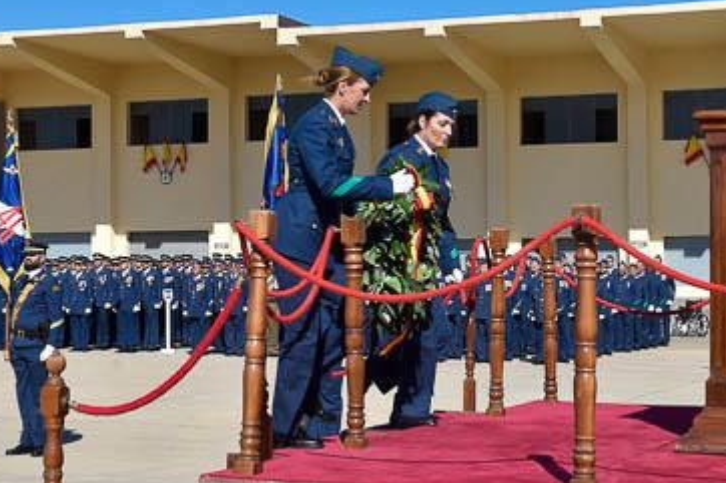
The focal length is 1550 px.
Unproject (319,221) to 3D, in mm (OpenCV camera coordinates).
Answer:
(-196, -91, 7027)

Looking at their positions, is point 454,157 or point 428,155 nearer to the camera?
point 428,155

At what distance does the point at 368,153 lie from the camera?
3375cm

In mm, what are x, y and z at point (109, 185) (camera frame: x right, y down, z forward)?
(-5874, -1302, 35669)

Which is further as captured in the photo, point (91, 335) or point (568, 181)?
point (568, 181)

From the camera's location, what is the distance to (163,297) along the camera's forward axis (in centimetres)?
2627

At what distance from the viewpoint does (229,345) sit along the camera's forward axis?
24.8 metres

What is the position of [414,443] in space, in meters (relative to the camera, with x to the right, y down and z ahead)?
(0.23, 0.91, 6.99)

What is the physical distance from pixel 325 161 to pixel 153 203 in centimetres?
2932

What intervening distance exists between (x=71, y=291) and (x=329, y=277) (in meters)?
20.1

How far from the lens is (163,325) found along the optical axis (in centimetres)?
2755

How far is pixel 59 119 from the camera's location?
36488 millimetres

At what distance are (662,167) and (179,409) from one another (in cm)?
1830

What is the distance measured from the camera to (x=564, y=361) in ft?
78.3

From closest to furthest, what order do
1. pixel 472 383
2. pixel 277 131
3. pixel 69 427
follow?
1. pixel 472 383
2. pixel 69 427
3. pixel 277 131

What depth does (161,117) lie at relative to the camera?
35768 millimetres

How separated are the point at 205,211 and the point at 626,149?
9.54m

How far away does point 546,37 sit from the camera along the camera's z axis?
101 feet

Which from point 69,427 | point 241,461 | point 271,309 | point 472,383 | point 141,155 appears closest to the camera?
point 241,461

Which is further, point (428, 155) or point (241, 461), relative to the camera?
point (428, 155)

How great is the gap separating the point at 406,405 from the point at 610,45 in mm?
22941

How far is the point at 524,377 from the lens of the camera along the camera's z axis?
64.4 feet

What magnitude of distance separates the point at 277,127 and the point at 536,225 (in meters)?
10.5
